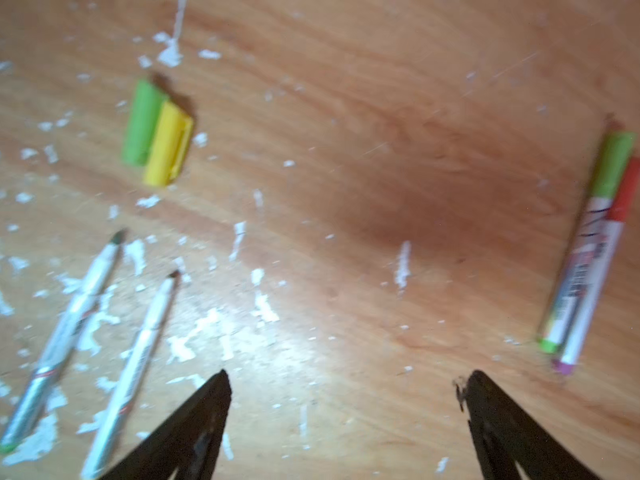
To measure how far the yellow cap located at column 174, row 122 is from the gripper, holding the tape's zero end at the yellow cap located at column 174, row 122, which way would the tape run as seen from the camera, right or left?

Right.

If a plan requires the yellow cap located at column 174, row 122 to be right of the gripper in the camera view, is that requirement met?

No.

